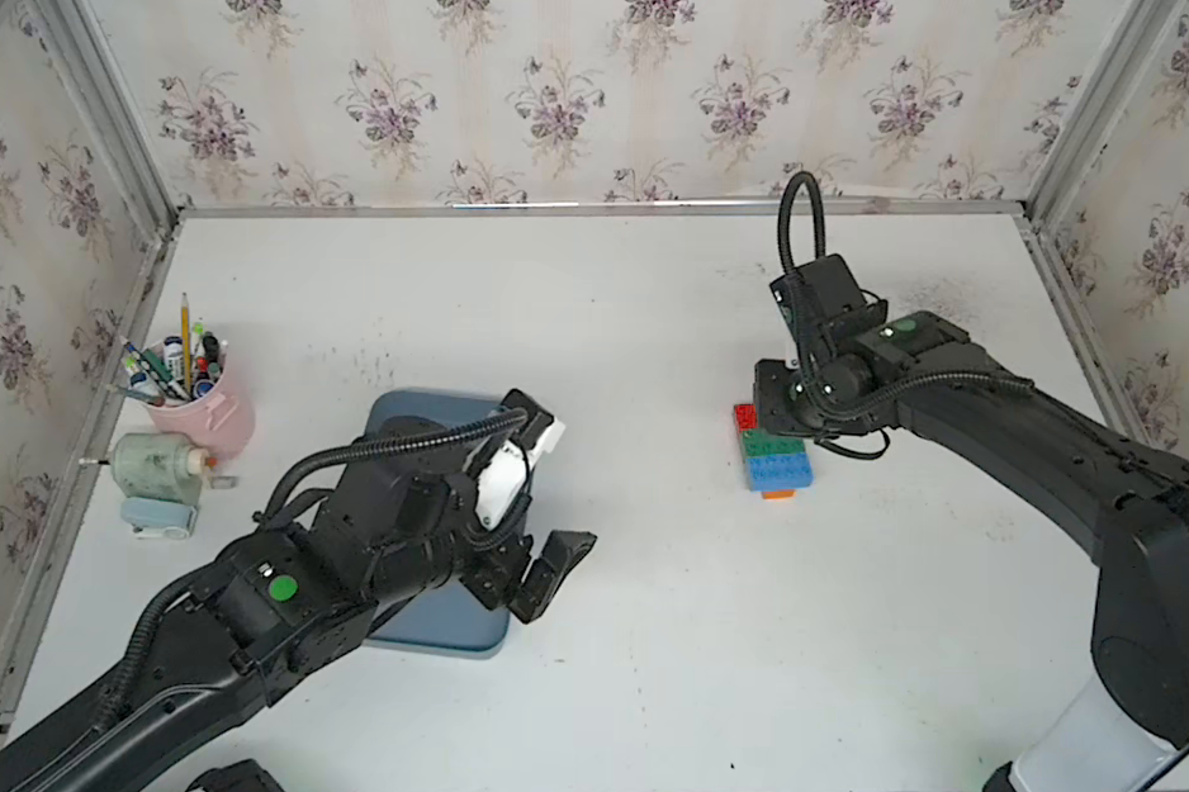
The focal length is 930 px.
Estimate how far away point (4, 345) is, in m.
0.948
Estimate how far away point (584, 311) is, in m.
1.141
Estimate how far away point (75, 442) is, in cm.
106.2
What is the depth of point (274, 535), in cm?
54.7
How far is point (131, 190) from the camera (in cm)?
120.0
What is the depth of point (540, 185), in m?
1.248
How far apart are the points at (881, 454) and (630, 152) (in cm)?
61.3
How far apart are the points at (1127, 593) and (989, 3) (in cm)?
79.5
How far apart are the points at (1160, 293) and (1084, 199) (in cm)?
19.4
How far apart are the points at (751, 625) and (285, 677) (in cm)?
51.5
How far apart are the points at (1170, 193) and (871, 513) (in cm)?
50.2
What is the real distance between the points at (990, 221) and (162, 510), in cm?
107.8
